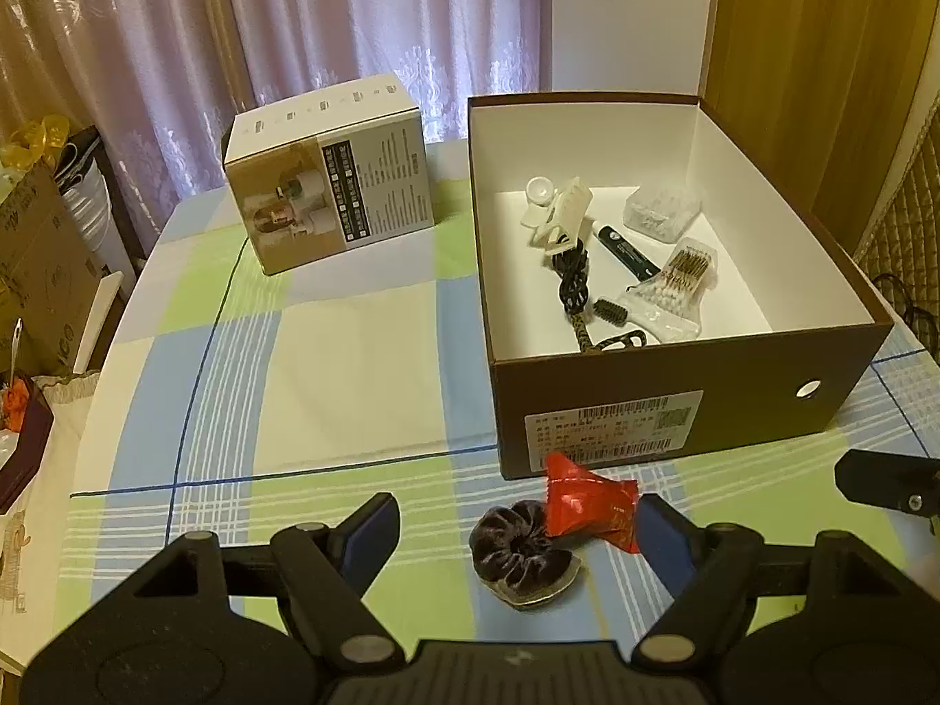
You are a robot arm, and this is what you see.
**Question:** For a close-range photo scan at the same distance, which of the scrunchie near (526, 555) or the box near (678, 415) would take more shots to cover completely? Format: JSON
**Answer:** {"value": "the box"}

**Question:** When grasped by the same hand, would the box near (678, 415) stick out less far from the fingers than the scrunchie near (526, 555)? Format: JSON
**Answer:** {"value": "no"}

